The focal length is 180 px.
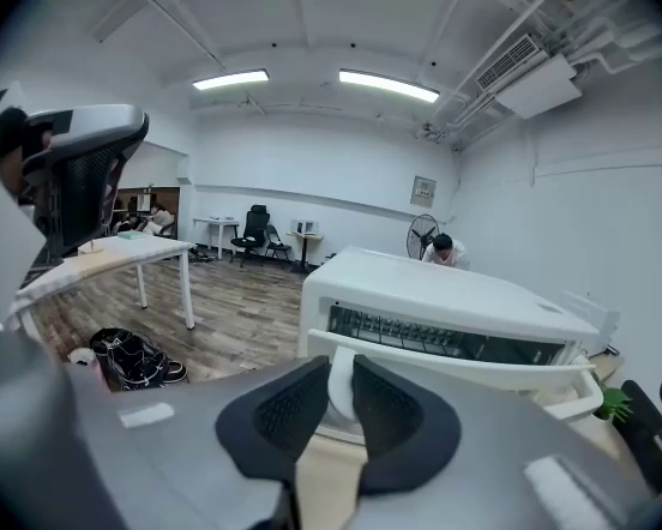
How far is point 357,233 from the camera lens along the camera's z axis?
141.35 inches

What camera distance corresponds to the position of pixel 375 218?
3.48 meters

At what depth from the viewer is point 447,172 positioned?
3014 millimetres

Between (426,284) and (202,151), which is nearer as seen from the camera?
(426,284)

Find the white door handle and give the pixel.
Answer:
[336, 392]

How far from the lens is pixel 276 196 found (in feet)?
11.54

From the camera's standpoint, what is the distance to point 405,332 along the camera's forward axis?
40.6 centimetres

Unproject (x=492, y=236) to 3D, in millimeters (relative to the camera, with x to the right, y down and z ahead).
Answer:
(2302, -410, 2033)

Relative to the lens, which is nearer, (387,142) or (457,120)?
(457,120)

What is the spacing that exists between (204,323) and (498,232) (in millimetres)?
3694

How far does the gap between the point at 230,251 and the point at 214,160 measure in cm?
211.6

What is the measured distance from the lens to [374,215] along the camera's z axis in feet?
11.36

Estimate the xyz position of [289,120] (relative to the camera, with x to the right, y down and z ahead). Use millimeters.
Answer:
(-854, -2885, 3026)

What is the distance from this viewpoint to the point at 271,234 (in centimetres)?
362.9

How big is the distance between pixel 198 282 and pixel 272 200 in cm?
213.8

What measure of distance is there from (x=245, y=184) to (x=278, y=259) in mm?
1777

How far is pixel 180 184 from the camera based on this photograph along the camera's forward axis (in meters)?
3.41

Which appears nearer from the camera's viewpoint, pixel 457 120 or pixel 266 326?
pixel 266 326

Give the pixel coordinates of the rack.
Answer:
[437,336]
